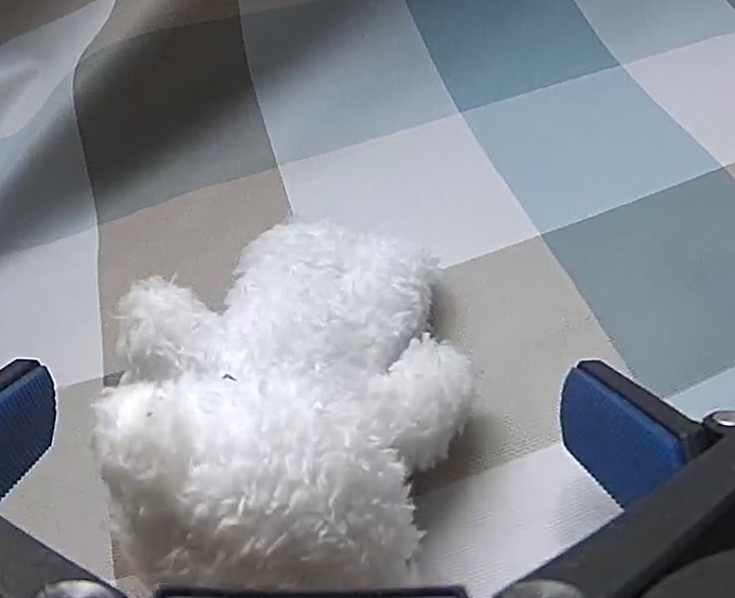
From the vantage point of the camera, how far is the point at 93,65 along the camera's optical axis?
0.249m

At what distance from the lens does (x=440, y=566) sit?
154 mm

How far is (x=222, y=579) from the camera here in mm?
118

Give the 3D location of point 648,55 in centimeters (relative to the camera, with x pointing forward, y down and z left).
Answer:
(26.0, -8.3, -10.1)

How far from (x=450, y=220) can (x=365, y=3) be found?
100 millimetres

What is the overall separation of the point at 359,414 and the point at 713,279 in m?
0.106

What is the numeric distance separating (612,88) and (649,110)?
1.8 cm

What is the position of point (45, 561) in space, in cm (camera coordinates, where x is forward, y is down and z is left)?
(6.6, 2.5, 2.9)

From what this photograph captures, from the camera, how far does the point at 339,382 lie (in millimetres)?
146

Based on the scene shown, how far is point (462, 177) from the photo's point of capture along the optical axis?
0.234m

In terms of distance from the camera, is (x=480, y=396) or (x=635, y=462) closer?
(x=635, y=462)

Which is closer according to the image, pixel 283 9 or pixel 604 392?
pixel 604 392

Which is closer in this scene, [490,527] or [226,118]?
[490,527]

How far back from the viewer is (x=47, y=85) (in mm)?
263

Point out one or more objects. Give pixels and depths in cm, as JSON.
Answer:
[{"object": "checked cloth", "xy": [517, 45], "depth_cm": 26.7}, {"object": "white fluffy plush toy", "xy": [285, 415], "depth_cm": 13.3}]

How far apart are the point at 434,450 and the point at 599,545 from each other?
0.086 metres

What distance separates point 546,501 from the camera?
0.159 meters

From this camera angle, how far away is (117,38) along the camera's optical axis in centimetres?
25.0
